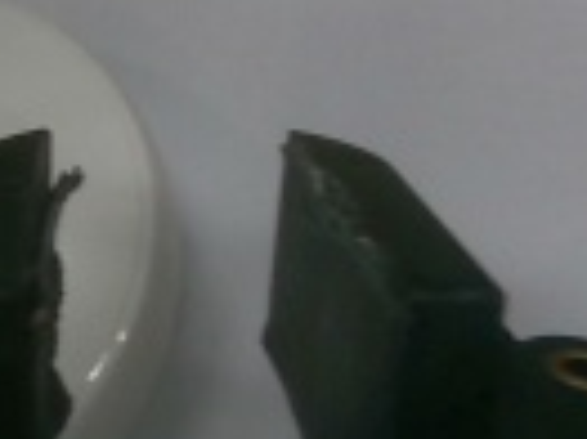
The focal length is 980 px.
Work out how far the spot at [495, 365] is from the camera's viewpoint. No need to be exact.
That's 8 centimeters.
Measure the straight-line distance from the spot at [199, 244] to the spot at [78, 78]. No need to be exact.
~4 centimeters
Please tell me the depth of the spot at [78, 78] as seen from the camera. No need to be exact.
The depth is 17 centimeters.
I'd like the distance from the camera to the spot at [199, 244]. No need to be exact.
It's about 19 centimeters away.
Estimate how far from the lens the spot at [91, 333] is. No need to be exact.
Somewhere near 14 centimeters.
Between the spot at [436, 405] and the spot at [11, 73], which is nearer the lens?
The spot at [436, 405] is closer to the camera.
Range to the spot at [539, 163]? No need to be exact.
It's about 20 centimeters away.
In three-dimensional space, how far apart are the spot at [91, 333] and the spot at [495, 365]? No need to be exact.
Looks like 8 centimeters.
